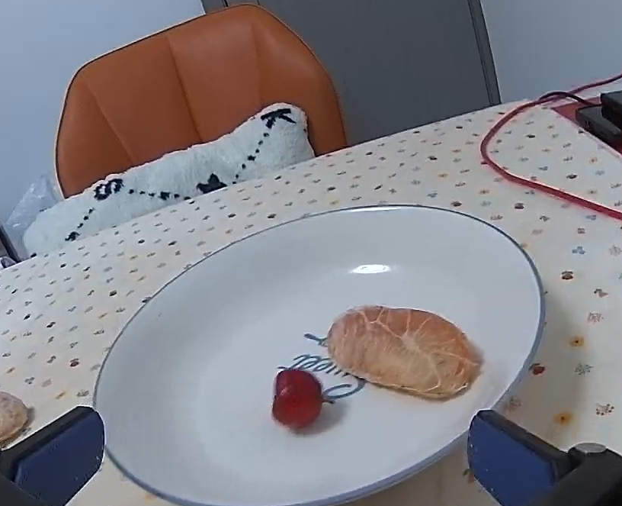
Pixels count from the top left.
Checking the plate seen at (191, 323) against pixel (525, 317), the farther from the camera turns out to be the plate seen at (191, 323).
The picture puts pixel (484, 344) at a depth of 0.240 meters.
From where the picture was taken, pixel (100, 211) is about 0.821 meters away.
